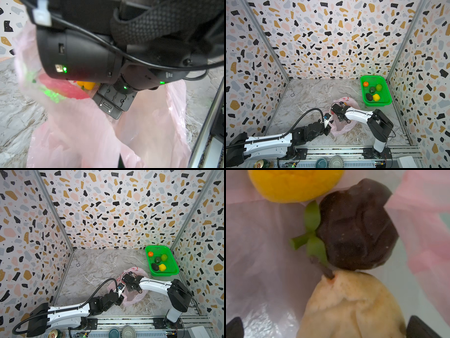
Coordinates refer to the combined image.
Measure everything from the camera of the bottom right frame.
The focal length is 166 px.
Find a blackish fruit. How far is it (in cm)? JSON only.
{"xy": [358, 225], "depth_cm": 9.6}
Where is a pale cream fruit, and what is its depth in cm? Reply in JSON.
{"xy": [350, 327], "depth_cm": 8.4}
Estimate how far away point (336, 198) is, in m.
0.101
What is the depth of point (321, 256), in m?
0.106
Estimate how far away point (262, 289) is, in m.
0.126
